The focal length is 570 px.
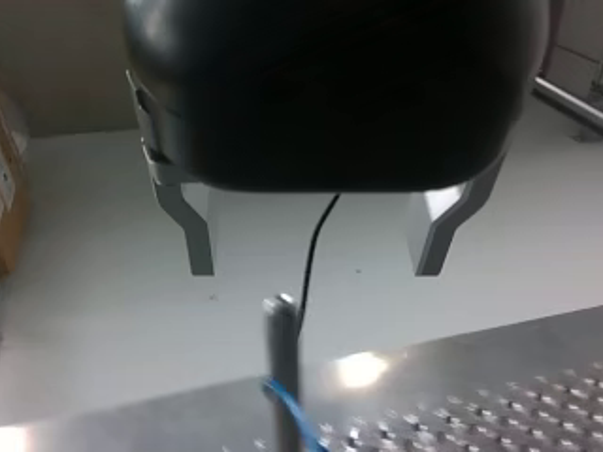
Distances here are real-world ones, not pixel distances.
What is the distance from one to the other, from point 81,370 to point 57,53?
1310 millimetres

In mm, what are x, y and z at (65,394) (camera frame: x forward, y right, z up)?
(1198, -507, -362)

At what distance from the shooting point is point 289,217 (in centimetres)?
176.6

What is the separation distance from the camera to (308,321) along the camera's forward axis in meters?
1.383

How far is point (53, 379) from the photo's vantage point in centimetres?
123.0

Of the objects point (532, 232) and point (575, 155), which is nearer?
point (532, 232)

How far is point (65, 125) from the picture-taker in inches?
87.66

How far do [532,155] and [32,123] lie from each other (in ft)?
6.124

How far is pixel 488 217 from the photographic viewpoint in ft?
5.793

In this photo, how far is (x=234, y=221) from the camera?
174.7cm

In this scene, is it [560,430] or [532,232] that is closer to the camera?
[560,430]

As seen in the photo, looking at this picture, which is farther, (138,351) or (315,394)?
(138,351)

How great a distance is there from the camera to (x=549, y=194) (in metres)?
1.873

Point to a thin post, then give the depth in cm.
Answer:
(283, 368), 19.4 cm

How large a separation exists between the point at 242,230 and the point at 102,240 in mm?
413

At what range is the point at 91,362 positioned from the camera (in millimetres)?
1273

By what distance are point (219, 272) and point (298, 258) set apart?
0.223 m

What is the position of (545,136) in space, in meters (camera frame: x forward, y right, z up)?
(2.227, 0.915, 0.335)
